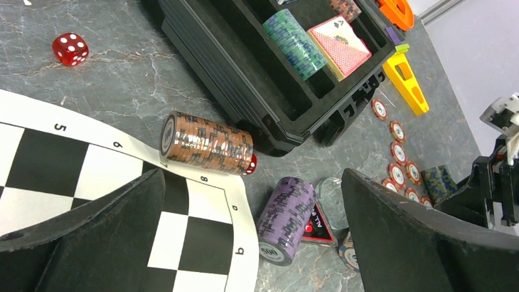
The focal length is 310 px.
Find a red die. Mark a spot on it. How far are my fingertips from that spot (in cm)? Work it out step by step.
Where the fingertips would meet: at (252, 176), depth ≈ 14.9 cm
Red die: at (70, 48), depth ≈ 22.0 cm
Forward = object depth - fingertip depth = 22.0 - 14.9 = 7.1 cm
Right of the fingertips ≈ -13.2 cm
Down from the fingertips ≈ -8.3 cm
Distance = √(forward² + right² + down²) = √(7.1² + (-13.2)² + (-8.3)²) = 17.1 cm
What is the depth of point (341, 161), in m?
0.386
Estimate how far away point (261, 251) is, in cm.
25.9
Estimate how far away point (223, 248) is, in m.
0.226
